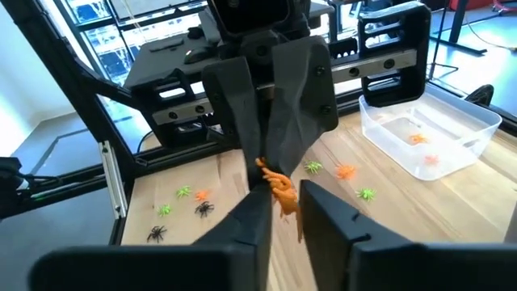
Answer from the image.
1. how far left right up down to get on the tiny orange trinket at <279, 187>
Left 0.4 centimeters; up 0.6 centimeters
